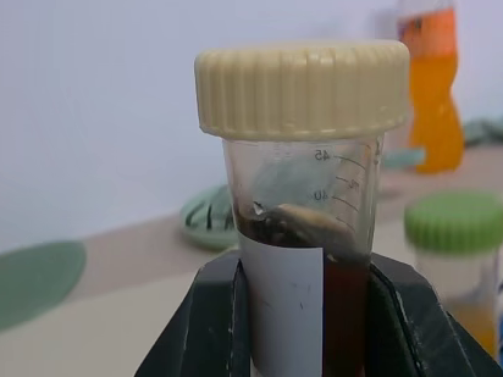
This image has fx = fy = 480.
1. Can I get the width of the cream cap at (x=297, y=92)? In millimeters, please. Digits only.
13
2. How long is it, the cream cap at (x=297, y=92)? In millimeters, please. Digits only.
32
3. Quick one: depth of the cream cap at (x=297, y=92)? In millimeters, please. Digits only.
63
